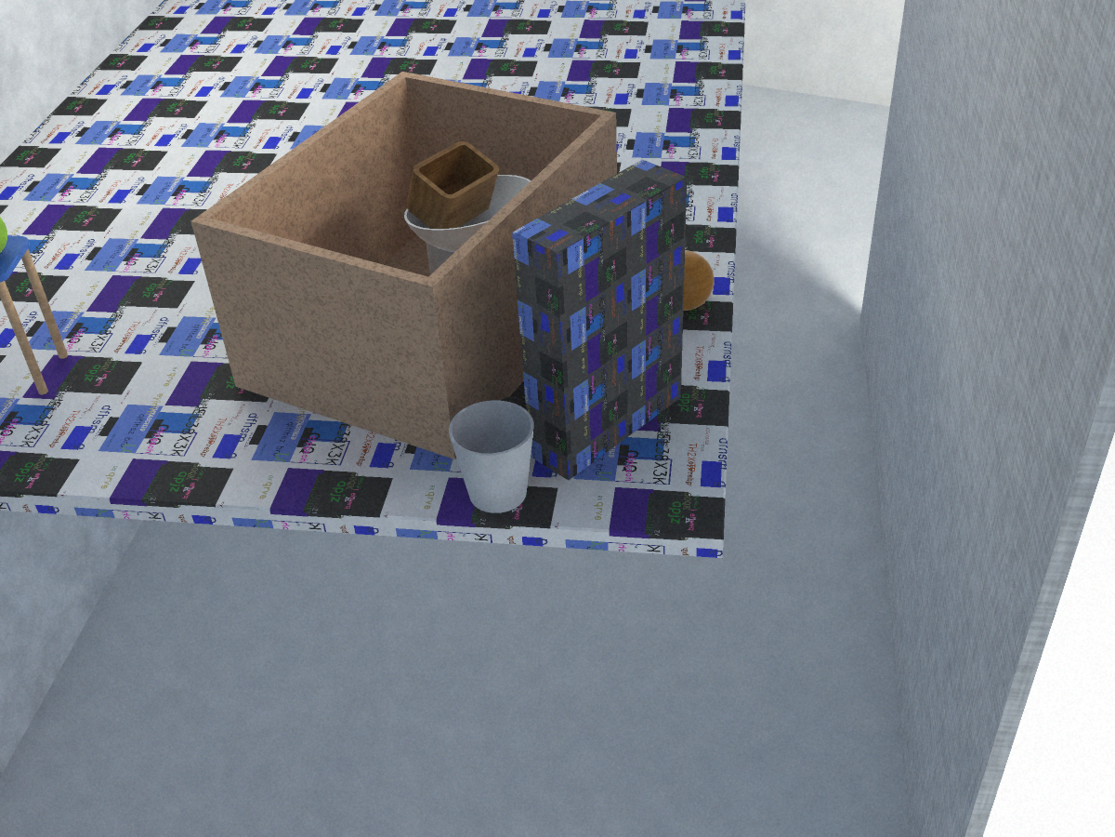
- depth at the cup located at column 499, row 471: 3.9 feet.
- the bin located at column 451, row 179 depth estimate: 4.8 feet.
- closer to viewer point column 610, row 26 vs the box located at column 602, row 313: The box located at column 602, row 313.
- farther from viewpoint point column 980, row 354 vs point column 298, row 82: Point column 298, row 82.
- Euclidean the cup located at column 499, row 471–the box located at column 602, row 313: 0.6 feet.
